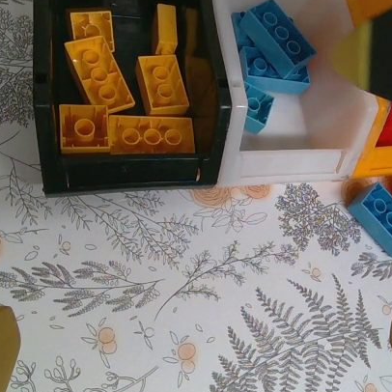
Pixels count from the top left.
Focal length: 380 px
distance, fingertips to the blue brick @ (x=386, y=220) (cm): 28
